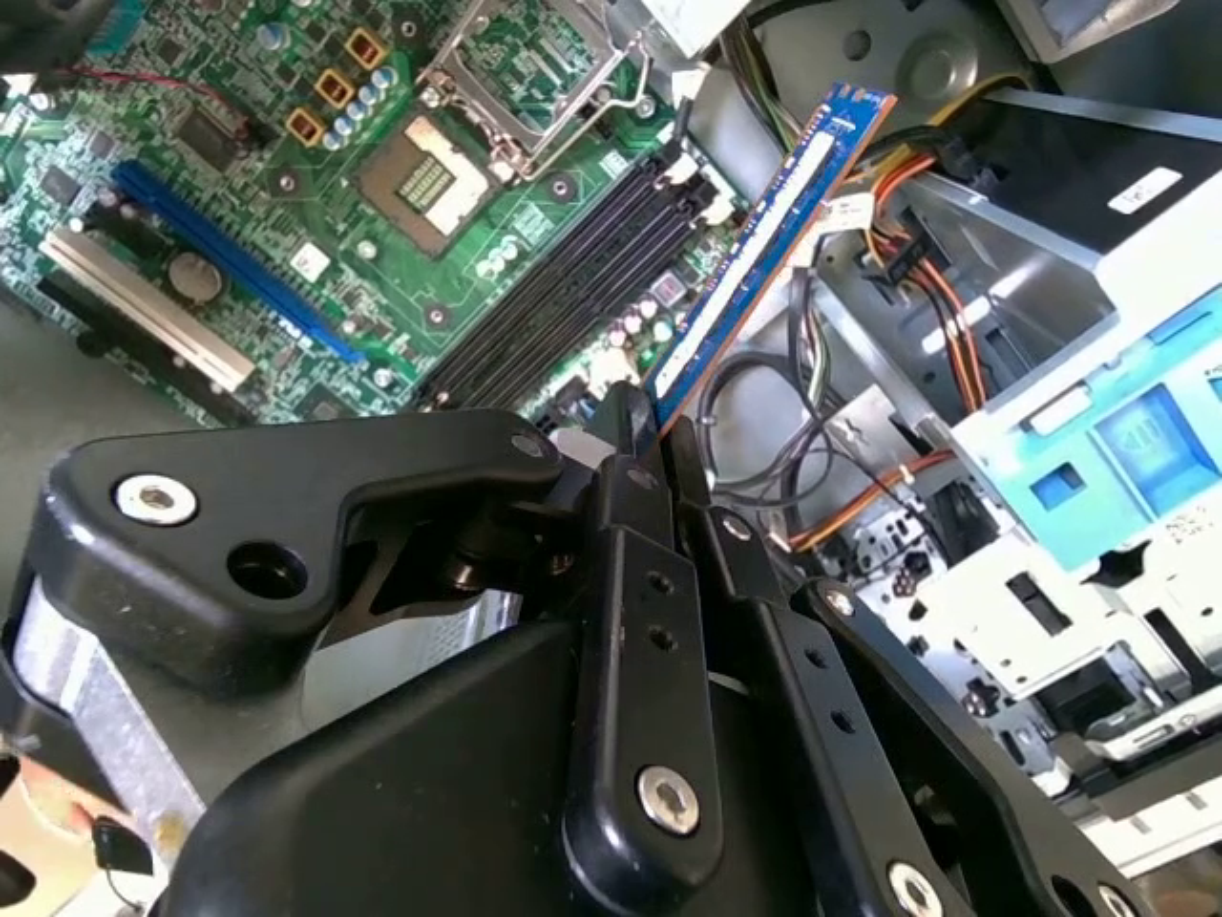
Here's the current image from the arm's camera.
how long the ram located at (x=764, y=251) in real life
a. 70mm
b. 125mm
a. 70mm
depth of the ram located at (x=764, y=251)
a. 28mm
b. 48mm
c. 147mm
d. 84mm
c. 147mm
